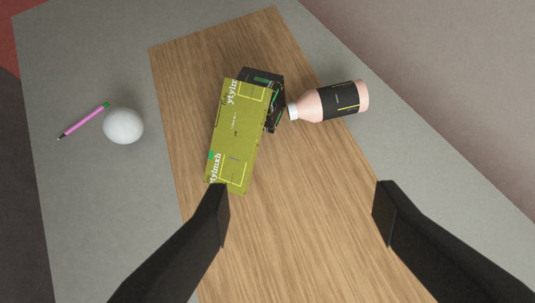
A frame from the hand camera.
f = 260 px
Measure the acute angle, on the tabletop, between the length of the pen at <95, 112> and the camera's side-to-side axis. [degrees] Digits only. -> 44
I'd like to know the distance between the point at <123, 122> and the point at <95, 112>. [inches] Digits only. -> 5.4
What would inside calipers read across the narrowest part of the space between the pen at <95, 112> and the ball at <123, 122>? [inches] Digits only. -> 2.8
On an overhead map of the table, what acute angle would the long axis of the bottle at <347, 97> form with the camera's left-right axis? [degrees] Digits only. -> 11
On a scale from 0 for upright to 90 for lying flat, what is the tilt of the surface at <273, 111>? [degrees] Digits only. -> 0
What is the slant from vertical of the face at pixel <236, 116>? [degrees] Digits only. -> 55
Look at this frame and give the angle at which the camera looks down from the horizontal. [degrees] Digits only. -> 64
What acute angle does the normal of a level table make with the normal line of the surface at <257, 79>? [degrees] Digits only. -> 0
